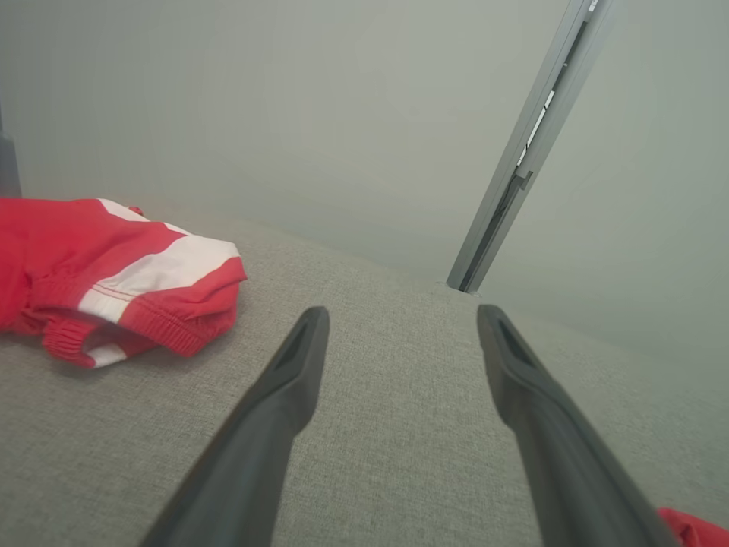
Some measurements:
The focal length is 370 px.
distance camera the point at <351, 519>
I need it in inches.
The point at <351, 519> sits about 7.2 inches away.
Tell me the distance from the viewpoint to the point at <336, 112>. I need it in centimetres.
Roughly 66.7 centimetres.
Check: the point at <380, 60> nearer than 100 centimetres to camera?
Yes.
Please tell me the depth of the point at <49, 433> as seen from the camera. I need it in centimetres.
18.8 centimetres, roughly.
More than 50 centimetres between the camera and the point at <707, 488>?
No.
